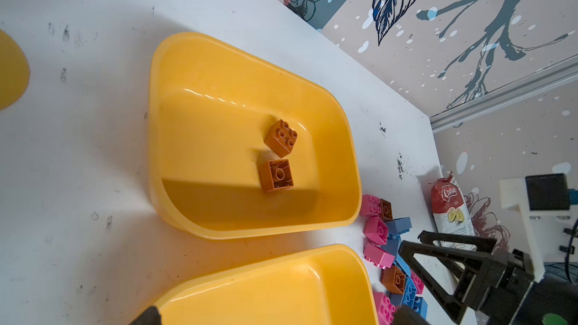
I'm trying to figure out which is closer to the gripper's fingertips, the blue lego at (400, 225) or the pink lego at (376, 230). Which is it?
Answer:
pink lego
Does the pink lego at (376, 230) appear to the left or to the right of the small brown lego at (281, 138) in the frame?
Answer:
right
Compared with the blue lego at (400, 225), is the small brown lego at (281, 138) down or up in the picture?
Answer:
up
